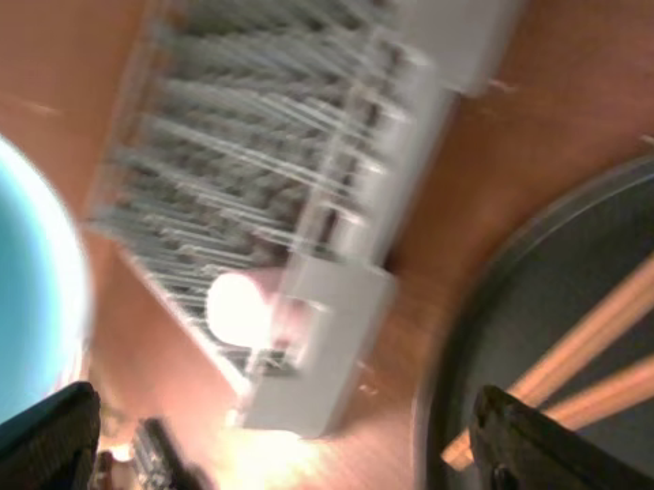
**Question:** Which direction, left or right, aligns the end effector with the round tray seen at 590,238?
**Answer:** Right.

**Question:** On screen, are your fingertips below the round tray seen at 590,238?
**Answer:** Yes.

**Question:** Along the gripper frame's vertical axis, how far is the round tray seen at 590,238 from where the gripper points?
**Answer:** 3.4 cm down.

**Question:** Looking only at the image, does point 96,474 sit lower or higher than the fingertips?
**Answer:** Lower.

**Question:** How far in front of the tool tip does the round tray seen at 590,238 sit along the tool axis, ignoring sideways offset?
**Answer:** Around 16.9 cm.

